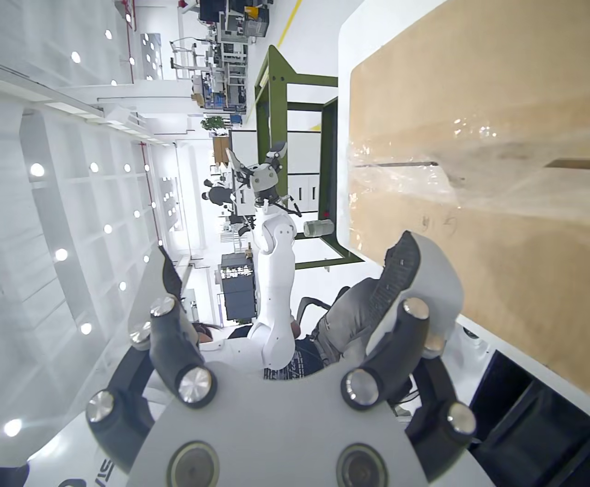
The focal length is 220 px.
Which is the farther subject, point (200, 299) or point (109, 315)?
point (200, 299)

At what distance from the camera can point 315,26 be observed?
1760mm

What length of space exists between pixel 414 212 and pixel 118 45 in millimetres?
7322

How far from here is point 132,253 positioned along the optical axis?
208.10 inches

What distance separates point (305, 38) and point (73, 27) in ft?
16.379

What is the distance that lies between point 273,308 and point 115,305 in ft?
18.390

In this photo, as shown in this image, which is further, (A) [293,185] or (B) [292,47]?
(B) [292,47]

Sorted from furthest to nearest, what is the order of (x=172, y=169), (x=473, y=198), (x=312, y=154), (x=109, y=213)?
(x=172, y=169) > (x=109, y=213) > (x=312, y=154) > (x=473, y=198)

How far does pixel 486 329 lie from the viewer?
0.491 feet

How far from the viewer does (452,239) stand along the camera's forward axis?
172 millimetres

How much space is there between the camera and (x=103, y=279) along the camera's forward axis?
14.491 ft

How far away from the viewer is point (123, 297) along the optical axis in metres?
4.822

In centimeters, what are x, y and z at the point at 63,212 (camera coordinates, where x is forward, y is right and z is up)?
(390.6, -416.0, 39.5)

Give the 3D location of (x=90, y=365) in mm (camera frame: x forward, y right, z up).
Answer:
(3917, -3722, -2526)

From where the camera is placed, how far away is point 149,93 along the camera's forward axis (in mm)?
4481

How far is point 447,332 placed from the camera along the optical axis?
80 mm

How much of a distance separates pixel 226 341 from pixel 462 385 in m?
0.631

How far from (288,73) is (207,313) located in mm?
6549

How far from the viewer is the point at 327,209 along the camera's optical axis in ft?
3.666

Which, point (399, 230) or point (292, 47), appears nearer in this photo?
point (399, 230)

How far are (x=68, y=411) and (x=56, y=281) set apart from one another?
7.409 ft

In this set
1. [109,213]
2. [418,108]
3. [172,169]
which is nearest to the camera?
[418,108]

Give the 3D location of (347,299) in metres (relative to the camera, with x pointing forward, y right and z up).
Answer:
(0.841, 0.236, -0.255)
